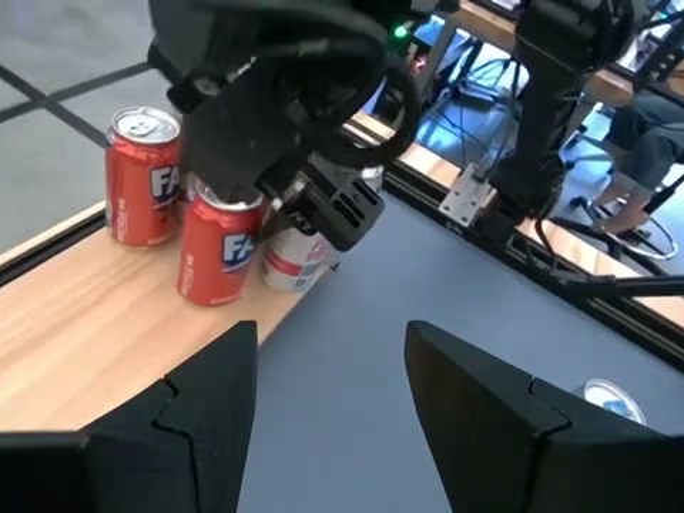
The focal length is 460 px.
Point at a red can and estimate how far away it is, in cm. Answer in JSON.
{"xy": [144, 133], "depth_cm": 38.4}
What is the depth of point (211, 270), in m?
0.401
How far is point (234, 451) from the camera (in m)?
0.081
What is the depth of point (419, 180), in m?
0.760
